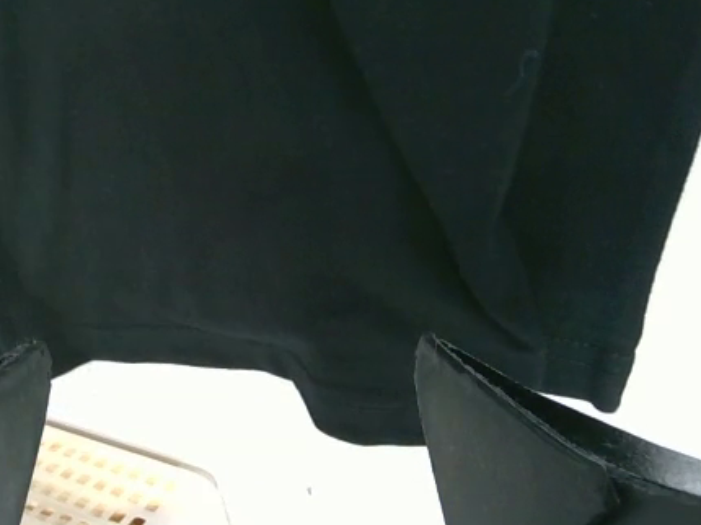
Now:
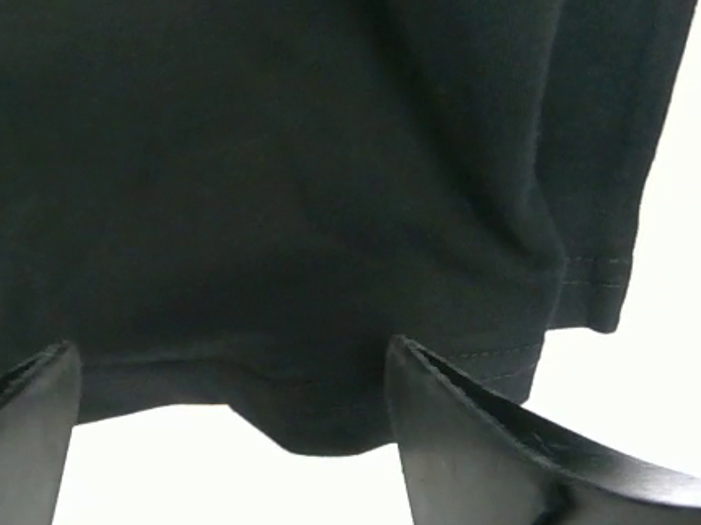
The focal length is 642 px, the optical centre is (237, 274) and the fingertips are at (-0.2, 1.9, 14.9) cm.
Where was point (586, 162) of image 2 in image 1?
[593, 271]
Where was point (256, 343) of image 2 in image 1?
[305, 347]
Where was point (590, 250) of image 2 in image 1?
[597, 341]
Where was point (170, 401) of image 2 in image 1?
[259, 368]
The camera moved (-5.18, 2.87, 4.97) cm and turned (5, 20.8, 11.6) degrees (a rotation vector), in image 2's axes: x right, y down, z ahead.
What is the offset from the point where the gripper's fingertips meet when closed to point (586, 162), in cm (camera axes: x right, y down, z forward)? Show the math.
In image 1: (593, 271)
Lens distortion: small
With the camera's turn undone = (593, 271) rotated by (-5, -20.8, -11.6) degrees = (329, 283)
Parallax in x = 329 - 586 = -257 px
Pixels from centre = 329 - 237 = 92 px
Depth = (focal length * move right - pixels from centre * move ahead) / parallax = (642 * (-5.18) - 92 * 4.97) / (-257) = (-3325.56 - 457.24) / (-257) = -3782.8 / (-257) = 14.7 cm
Right of the camera = (x - centre x) * depth / focal length = (586 - 237) * 14.7 / 642 = 8.0 cm
Down from the camera = (y - centre y) * depth / focal length = (162 - 274) * 14.7 / 642 = -2.6 cm
Offset = (right, down, depth) - fingertips = (8.0, -2.6, 14.7) - (-0.2, 1.9, 14.9) = (8.2, -4.5, -0.2) cm
Would closing now pinch that exact spot? no
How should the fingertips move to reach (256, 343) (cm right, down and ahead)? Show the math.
In image 1: (305, 347)
Lens distortion: small
With the camera's turn undone = (305, 347) rotated by (-5, -20.8, -11.6) degrees = (89, 416)
Parallax in x = 89 - 256 = -167 px
Pixels from centre = 89 - 237 = -148 px
Depth = (focal length * move right - pixels from centre * move ahead) / parallax = (642 * (-5.18) - (-148) * 4.97) / (-167) = (-3325.56 - (-735.56)) / (-167) = -2590 / (-167) = 15.5 cm
Right of the camera = (x - centre x) * depth / focal length = (256 - 237) * 15.5 / 642 = 0.5 cm
Down from the camera = (y - centre y) * depth / focal length = (343 - 274) * 15.5 / 642 = 1.7 cm
Offset = (right, down, depth) - fingertips = (0.5, 1.7, 15.5) - (-0.2, 1.9, 14.9) = (0.7, -0.2, 0.6) cm
Would closing now pinch that exact spot? maybe
